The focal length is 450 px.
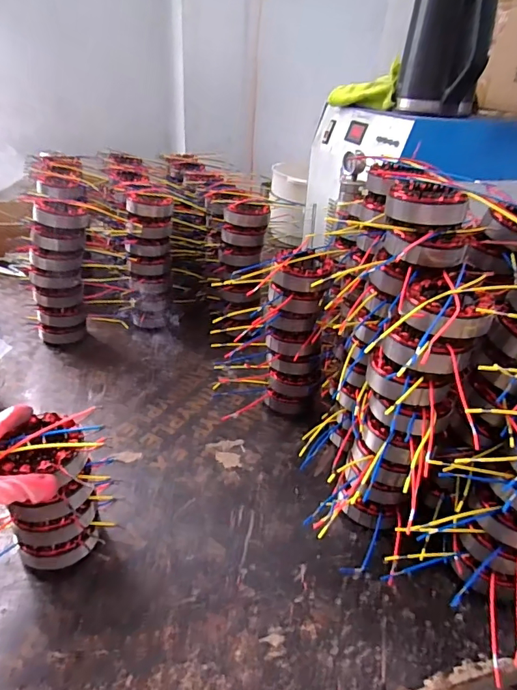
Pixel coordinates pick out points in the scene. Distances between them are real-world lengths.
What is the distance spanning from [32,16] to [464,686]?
7.202ft

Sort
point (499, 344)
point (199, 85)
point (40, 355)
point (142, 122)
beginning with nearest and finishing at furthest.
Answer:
point (499, 344)
point (40, 355)
point (199, 85)
point (142, 122)

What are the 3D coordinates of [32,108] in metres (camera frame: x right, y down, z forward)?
(-0.899, -0.940, 1.809)

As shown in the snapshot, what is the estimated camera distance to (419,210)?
1.611 feet

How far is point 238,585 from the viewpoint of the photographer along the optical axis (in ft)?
1.625

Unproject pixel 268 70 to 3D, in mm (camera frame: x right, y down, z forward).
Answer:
(32, -877, 1451)

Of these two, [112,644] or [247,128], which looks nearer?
[112,644]

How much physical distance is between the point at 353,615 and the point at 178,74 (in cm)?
157.2

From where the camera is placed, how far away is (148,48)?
1.878 metres

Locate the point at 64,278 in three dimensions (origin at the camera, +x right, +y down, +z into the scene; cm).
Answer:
(-35.2, -12.0, 82.4)

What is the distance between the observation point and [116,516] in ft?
1.831

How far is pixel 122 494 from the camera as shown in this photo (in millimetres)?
587

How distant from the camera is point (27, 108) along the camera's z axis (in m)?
1.795

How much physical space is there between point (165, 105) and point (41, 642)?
2.057 metres

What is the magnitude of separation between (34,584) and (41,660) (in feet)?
0.262

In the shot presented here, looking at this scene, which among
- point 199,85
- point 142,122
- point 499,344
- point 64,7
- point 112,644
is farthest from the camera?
point 142,122

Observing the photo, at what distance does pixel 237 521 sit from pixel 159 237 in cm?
55.6

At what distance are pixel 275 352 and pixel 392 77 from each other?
622 millimetres

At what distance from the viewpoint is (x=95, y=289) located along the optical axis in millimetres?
873

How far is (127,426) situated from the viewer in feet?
2.283

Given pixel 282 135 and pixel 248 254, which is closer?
pixel 248 254

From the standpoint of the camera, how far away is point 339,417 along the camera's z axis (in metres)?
0.654

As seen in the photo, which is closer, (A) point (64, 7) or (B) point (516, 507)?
(B) point (516, 507)
